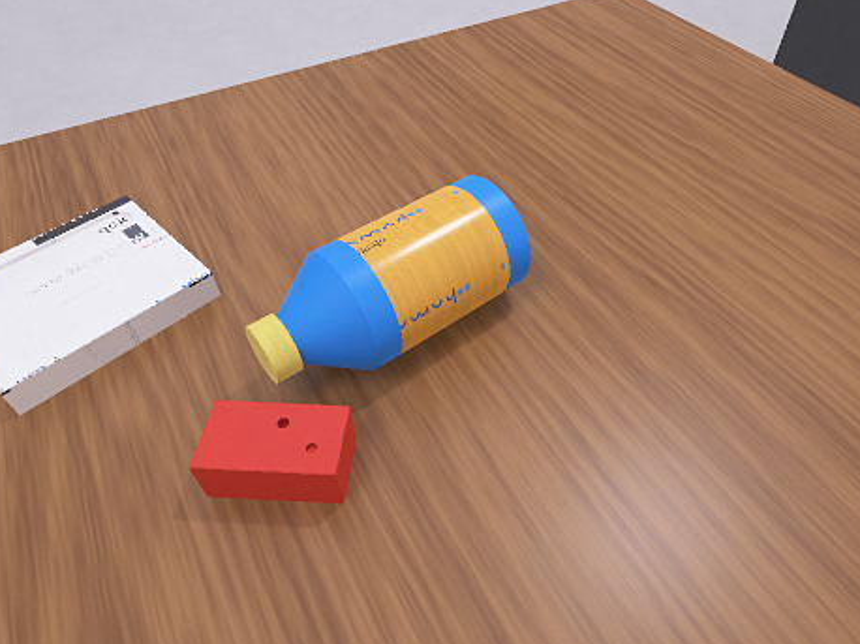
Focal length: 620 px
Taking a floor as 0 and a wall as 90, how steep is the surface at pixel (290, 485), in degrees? 90
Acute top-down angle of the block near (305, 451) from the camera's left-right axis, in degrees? 5
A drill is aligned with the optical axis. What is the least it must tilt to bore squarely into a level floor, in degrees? 41
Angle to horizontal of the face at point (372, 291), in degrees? 39
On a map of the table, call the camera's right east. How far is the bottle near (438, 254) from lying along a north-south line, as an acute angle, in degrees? 55
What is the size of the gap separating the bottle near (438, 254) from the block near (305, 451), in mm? 10
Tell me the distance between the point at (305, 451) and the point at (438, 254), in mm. 106
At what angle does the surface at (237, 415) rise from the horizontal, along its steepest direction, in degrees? 0
